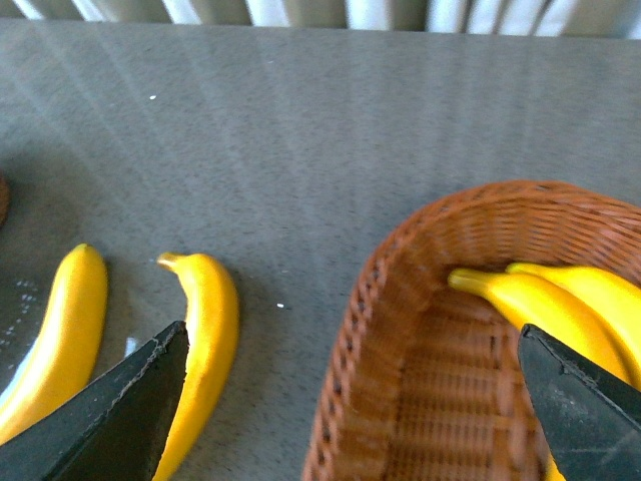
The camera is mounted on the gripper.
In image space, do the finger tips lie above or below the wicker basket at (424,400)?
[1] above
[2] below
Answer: [1]
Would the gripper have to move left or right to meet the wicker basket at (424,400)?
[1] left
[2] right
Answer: [2]
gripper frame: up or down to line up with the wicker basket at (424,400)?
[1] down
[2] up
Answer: [1]
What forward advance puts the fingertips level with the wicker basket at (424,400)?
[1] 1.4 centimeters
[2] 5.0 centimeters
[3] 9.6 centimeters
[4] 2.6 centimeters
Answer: [3]
